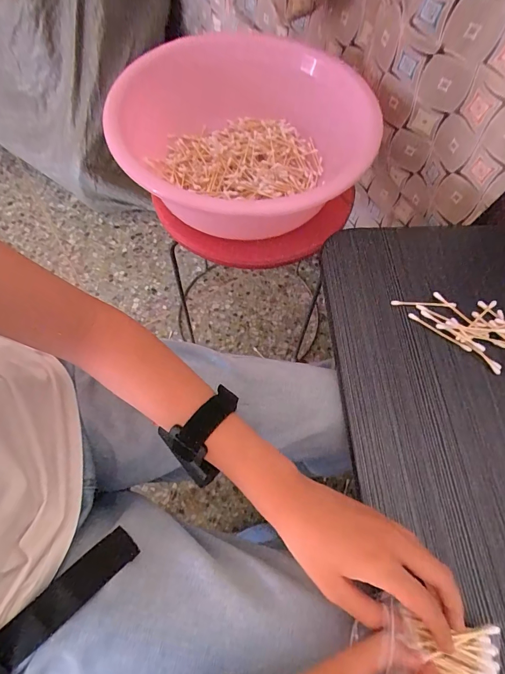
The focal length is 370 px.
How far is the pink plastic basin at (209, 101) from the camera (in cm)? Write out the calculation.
Endpoints: (102, 126), (384, 126)
Physical span ≈ 39.8 cm
Span in pixels = 384 − 102 = 282 px
Distance from the camera = focal length × physical span ÷ span in pixels = 370 × 39.8 ÷ 282 = 52.2 cm
